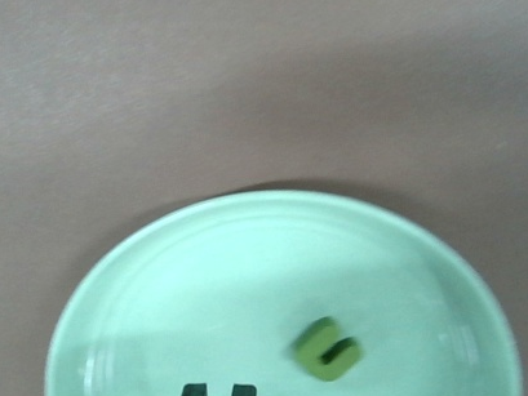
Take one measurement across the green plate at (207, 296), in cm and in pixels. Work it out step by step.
True size ≈ 18.4 cm
Edge pixels: (65, 308), (519, 372)
Size in the image = √((519 - 65)² + (372 - 308)²) = 458 px
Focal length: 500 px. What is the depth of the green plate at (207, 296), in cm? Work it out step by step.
Depth = focal length · true size / size in the image = 500 · 18.4 / 458 = 20.1 cm
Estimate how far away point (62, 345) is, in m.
0.208
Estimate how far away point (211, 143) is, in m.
0.206
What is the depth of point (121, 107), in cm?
20.3
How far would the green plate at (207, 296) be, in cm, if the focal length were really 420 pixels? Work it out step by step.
Depth = focal length · true size / size in the image = 420 · 18.4 / 458 = 16.9 cm
